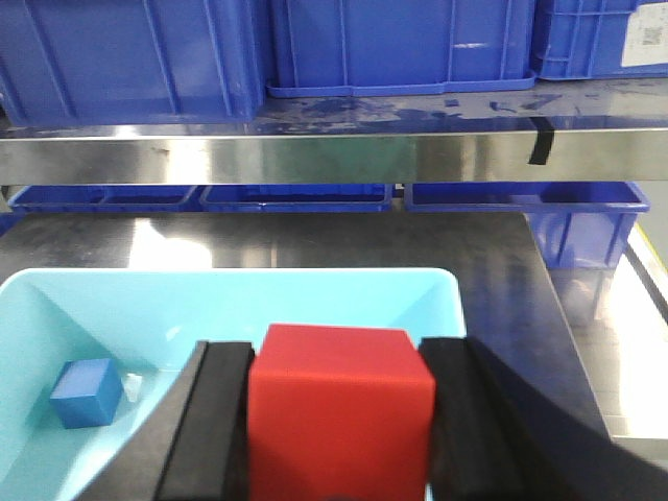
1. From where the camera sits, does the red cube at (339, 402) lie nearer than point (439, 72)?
Yes.
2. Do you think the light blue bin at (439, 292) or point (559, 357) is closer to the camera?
The light blue bin at (439, 292), by the look of it.
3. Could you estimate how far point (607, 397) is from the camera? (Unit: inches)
Close to 35.0 in.
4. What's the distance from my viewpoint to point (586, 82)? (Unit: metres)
The depth is 0.688 m.
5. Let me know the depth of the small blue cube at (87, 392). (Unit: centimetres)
The small blue cube at (87, 392) sits about 36.7 cm away.
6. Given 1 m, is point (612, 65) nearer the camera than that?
Yes.
